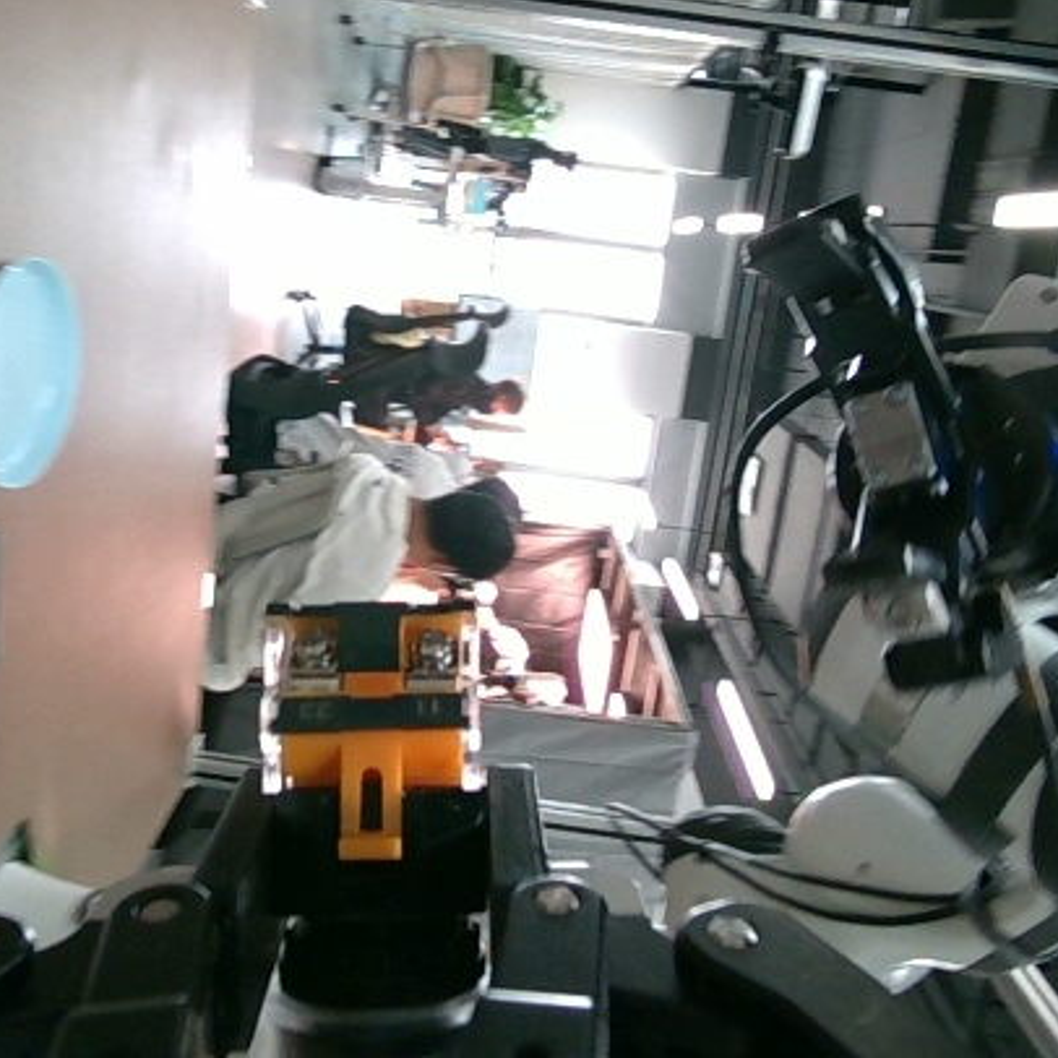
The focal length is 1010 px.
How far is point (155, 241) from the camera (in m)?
1.03
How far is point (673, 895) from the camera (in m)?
0.67
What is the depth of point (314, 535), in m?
2.07
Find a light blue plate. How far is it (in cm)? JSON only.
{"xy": [16, 342], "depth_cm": 74.5}
